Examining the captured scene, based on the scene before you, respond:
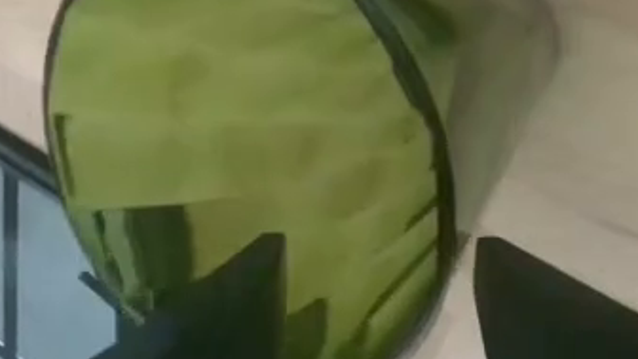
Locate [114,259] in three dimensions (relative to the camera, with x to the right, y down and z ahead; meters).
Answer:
(-0.046, 0.018, 0.141)

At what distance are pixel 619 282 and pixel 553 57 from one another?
0.09 m

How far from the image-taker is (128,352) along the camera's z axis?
6.4cm

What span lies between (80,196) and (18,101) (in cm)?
30.6

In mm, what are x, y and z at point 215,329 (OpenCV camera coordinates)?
(-11, 16, 68)

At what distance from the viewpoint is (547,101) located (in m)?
0.23

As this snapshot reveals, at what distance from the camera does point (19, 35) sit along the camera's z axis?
38.1cm

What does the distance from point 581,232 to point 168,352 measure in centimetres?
21.4

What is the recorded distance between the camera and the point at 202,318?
7.1 cm

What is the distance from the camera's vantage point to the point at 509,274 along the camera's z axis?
3.82 inches

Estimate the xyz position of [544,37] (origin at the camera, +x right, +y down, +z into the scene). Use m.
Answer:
(0.079, -0.050, 0.215)

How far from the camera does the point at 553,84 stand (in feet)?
0.75

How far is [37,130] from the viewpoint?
40.6 cm

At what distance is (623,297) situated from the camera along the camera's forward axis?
75mm

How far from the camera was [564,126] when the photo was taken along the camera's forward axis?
0.23 metres
